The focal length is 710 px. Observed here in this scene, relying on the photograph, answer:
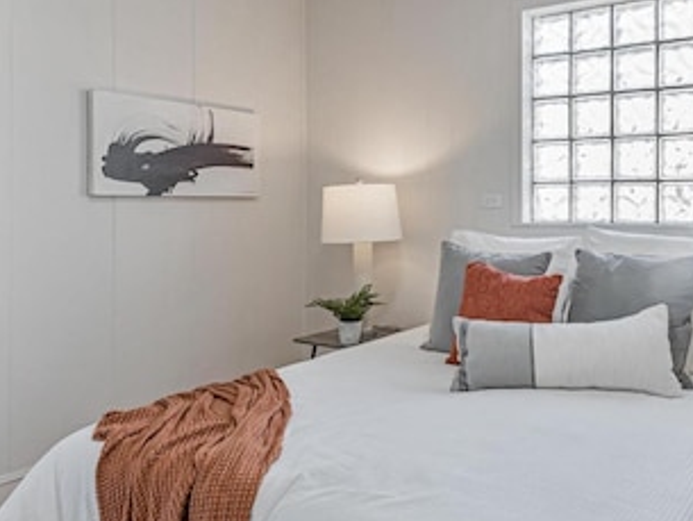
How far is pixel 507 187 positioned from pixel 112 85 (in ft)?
6.08

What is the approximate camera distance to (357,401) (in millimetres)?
2102

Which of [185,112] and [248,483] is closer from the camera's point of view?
[248,483]

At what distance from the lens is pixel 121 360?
3.47 m

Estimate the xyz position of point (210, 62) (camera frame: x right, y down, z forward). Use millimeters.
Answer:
(-670, -1012, 3753)

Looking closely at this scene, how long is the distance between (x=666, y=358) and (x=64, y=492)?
166cm

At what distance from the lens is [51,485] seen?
1.83 m

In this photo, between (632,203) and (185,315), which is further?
(185,315)

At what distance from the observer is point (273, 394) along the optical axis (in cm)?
213

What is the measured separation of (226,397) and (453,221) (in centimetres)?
176

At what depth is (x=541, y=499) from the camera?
1.37 m

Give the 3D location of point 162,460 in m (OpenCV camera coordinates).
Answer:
(-0.39, 0.44, 1.69)

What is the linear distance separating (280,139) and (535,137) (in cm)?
150

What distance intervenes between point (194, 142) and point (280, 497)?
2504mm

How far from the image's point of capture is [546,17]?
324cm

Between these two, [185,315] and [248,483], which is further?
[185,315]

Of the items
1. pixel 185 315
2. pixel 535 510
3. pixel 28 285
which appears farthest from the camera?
pixel 185 315

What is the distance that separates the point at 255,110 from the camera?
13.0ft

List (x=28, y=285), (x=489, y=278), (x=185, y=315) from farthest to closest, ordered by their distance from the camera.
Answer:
(x=185, y=315) > (x=28, y=285) > (x=489, y=278)

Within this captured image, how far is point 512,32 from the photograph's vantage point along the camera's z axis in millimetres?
3279

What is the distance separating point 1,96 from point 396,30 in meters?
1.84

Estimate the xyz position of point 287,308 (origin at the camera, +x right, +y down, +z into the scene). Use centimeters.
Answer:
(-31, 27, 422)

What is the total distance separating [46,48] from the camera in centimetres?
315
